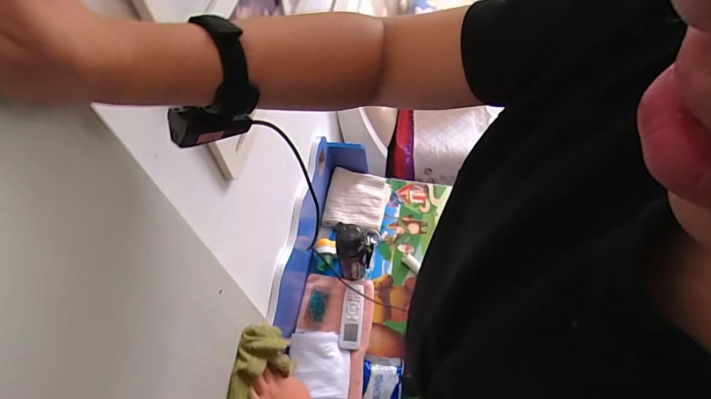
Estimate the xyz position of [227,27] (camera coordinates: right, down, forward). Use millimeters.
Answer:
(-97, -130, 303)

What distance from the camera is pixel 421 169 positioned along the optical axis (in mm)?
1463

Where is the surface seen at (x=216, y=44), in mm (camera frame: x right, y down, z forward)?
(-104, -116, 300)

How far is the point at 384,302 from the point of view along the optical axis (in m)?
1.013

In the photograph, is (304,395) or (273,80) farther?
(304,395)

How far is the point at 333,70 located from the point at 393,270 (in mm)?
793

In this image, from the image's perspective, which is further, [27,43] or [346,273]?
[346,273]

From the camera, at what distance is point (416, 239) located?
1130 millimetres

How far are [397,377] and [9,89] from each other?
918 millimetres

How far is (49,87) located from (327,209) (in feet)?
3.093

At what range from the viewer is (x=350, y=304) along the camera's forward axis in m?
1.002

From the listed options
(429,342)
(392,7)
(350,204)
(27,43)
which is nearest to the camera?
(27,43)

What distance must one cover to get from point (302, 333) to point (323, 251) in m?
0.221

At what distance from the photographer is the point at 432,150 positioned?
1.424 meters

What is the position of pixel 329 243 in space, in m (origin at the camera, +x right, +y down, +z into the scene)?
(-0.069, 0.120, 1.088)

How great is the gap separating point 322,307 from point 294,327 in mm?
84

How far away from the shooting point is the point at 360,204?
117.3 cm

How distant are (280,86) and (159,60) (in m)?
0.103

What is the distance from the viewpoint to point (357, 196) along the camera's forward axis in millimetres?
1183

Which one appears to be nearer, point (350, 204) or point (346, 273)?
point (346, 273)

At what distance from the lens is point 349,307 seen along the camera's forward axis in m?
1.001

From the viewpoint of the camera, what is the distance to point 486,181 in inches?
14.05

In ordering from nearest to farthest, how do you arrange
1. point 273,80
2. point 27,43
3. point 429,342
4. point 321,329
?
point 27,43 → point 273,80 → point 429,342 → point 321,329
